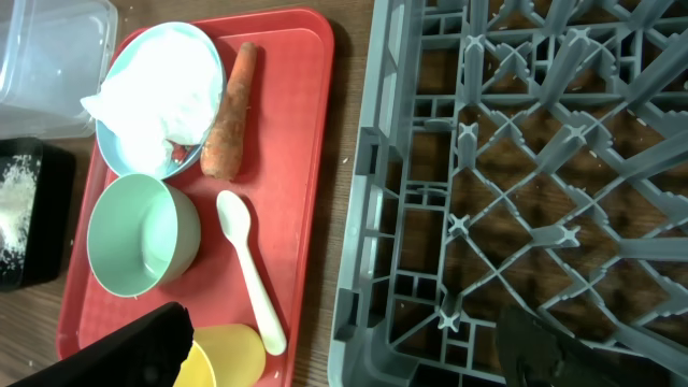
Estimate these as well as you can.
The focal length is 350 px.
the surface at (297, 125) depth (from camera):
33.9 centimeters
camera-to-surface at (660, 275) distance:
21.3 centimeters
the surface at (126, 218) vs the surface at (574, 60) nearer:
the surface at (574, 60)
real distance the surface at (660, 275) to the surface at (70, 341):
55.7 centimeters
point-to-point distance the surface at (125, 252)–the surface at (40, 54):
24.0 centimeters
